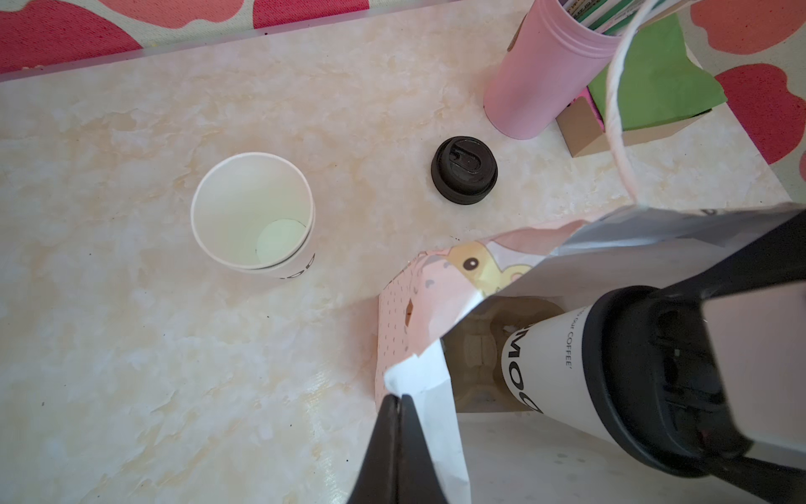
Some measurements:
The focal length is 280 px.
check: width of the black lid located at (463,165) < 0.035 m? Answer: no
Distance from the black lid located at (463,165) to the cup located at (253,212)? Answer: 0.254 m
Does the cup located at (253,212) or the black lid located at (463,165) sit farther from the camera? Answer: the black lid
